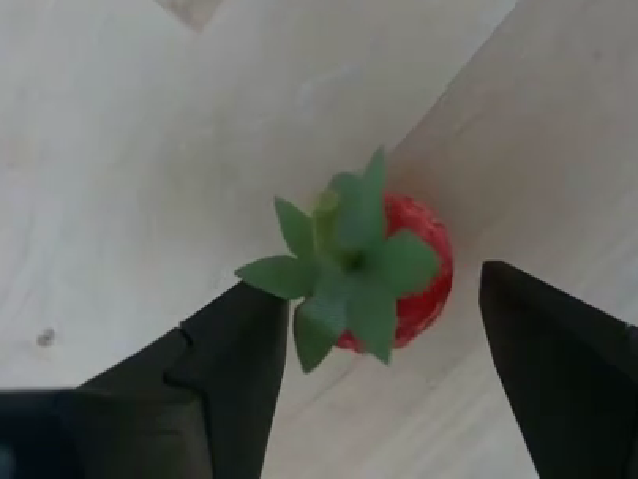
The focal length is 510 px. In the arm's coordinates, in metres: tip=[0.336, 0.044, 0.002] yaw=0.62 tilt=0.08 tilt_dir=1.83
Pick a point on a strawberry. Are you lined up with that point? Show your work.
Strawberry: pixel (378, 271)
Spot straight below the gripper: (389, 289)
Offset right in the picture ≈ -0.004 m
Offset up in the picture ≈ 0.009 m
Picture right, in the arm's axes = (cos(yaw), sin(yaw)) = (cos(0.62), sin(0.62)) = (0.814, 0.581)
Picture up, in the arm's axes = (-sin(yaw), cos(yaw)) = (-0.581, 0.814)
Move = offset right × picture right + offset up × picture up = -0.004 × (0.814, 0.581) + 0.009 × (-0.581, 0.814) = (-0.008, 0.005) m
Target = tip + move = (0.336, 0.044) + (-0.008, 0.005) = (0.328, 0.049) m
Distance to move = √((-0.008)² + 0.005²) = 0.009 m
Lined up (within 0.02 m)? 0.009 < 0.02, so yes
